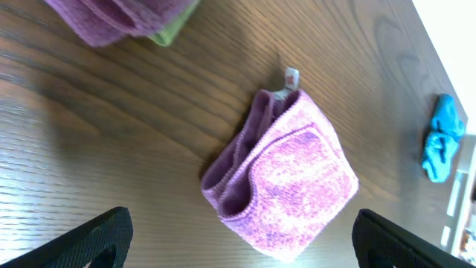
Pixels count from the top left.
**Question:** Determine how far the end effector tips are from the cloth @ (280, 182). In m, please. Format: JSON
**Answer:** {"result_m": 0.116}

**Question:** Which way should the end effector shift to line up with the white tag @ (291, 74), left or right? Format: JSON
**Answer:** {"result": "right"}

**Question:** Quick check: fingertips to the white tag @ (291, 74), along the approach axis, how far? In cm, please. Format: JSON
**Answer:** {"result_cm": 16.4}

